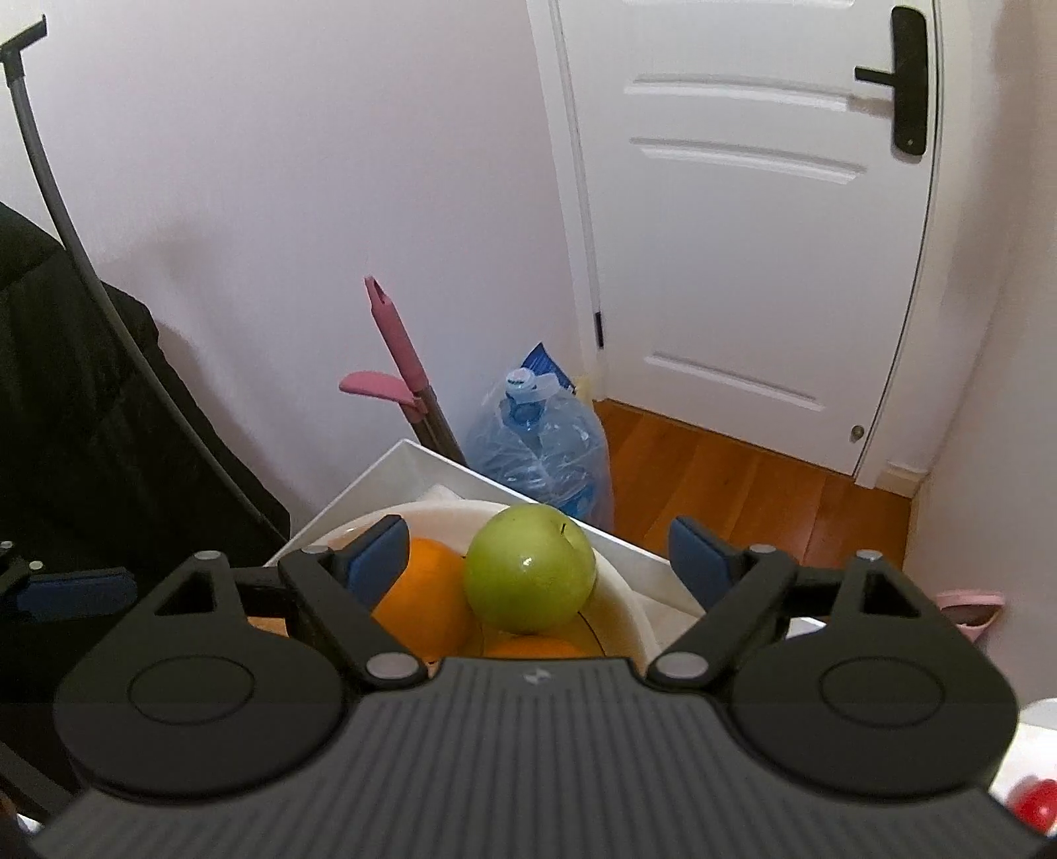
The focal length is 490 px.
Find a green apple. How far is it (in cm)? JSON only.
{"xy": [530, 561], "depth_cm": 16.9}
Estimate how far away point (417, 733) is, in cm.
4.5
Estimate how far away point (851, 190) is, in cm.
68.7
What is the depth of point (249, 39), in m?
0.420
